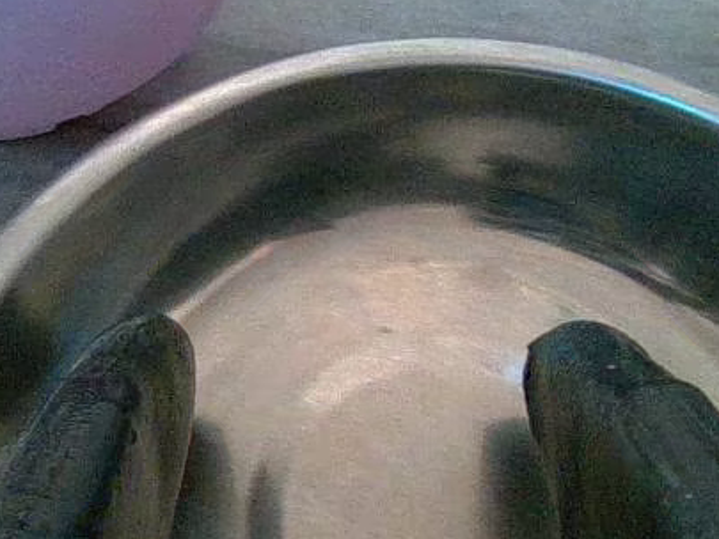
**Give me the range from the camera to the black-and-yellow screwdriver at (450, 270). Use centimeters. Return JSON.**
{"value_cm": null}

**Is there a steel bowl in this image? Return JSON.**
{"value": true}

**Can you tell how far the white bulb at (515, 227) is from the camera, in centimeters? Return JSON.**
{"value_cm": null}

